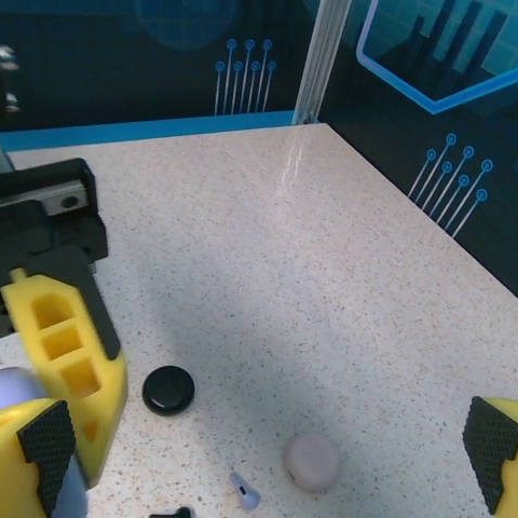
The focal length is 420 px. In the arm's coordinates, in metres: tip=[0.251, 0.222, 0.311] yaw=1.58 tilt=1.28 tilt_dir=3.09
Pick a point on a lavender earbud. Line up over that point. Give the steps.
Lavender earbud: pixel (245, 493)
Going straight down, the gripper lands: below the image
Gap right in the image ≈ 0.039 m
Gap up in the image ≈ 0.078 m
Image right, in the arm's axes = (cos(yaw), sin(yaw)) = (cos(1.58), sin(1.58)) = (-0.009, 1.000)
Image up, in the arm's axes = (-sin(yaw), cos(yaw)) = (-1.000, -0.009)
Move = gap right × image right + gap up × image up = 0.039 × (-0.009, 1.000) + 0.078 × (-1.000, -0.009) = (-0.078, 0.038) m
Goal = tip + move = (0.251, 0.222) + (-0.078, 0.038) = (0.173, 0.260) m
Distance to move = √((-0.078)² + 0.038²) = 0.087 m
Lined up to begin with (within 0.02 m)? 0.087 ≥ 0.02, so no
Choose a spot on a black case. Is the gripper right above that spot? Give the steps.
Black case: pixel (168, 390)
Going straight down, the gripper lands: below the image
Gap right in the image ≈ -0.037 m
Gap up in the image ≈ 0.160 m
Image right, in the arm's axes = (cos(yaw), sin(yaw)) = (cos(1.58), sin(1.58)) = (-0.009, 1.000)
Image up, in the arm's axes = (-sin(yaw), cos(yaw)) = (-1.000, -0.009)
Move = gap right × image right + gap up × image up = -0.037 × (-0.009, 1.000) + 0.160 × (-1.000, -0.009) = (-0.160, -0.038) m
Goal = tip + move = (0.251, 0.222) + (-0.160, -0.038) = (0.091, 0.184) m
Distance to move = √((-0.160)² + (-0.038)²) = 0.164 m
Lined up (within 0.02 m)? 0.164 ≥ 0.02, so no
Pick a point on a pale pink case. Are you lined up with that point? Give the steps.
Pale pink case: pixel (311, 461)
Going straight down, the gripper lands: below the image
Gap right in the image ≈ 0.096 m
Gap up in the image ≈ 0.104 m
Image right, in the arm's axes = (cos(yaw), sin(yaw)) = (cos(1.58), sin(1.58)) = (-0.009, 1.000)
Image up, in the arm's axes = (-sin(yaw), cos(yaw)) = (-1.000, -0.009)
Move = gap right × image right + gap up × image up = 0.096 × (-0.009, 1.000) + 0.104 × (-1.000, -0.009) = (-0.105, 0.095) m
Goal = tip + move = (0.251, 0.222) + (-0.105, 0.095) = (0.146, 0.317) m
Distance to move = √((-0.105)² + 0.095²) = 0.142 m
Lined up (within 0.02 m)? 0.142 ≥ 0.02, so no
